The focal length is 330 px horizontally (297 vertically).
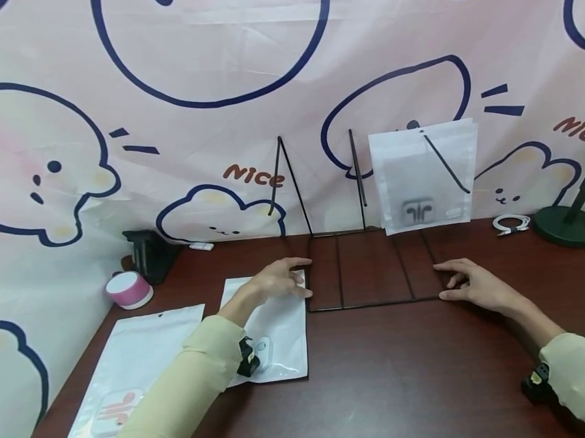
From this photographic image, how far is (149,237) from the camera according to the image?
71.1 centimetres

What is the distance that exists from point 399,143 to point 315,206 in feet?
0.80

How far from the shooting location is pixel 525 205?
2.115ft

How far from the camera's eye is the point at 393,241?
0.69 meters

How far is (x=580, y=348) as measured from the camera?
13.32 inches

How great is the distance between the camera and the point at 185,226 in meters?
0.71

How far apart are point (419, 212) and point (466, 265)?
0.441ft

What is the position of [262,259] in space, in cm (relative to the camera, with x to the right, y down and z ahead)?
(-6.2, 9.8, 72.7)

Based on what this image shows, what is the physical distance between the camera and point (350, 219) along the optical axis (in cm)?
70.7

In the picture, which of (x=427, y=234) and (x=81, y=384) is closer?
(x=81, y=384)

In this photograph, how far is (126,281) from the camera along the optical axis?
65.4 centimetres

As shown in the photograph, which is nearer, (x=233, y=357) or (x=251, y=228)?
(x=233, y=357)

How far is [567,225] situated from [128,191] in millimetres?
857

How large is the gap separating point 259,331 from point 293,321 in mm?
60

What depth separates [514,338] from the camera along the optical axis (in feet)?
1.51

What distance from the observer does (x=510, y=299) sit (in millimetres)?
439

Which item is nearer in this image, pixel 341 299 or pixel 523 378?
pixel 523 378

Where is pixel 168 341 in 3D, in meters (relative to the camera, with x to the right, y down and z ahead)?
(-0.203, 0.230, 0.592)

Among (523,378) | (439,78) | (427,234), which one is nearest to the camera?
(523,378)

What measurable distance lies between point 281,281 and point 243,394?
0.619ft

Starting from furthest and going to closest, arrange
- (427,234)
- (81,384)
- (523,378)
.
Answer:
(427,234) > (81,384) > (523,378)

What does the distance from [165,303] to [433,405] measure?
50.7 centimetres

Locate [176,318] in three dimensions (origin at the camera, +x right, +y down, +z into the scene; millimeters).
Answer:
(-206, 200, 636)
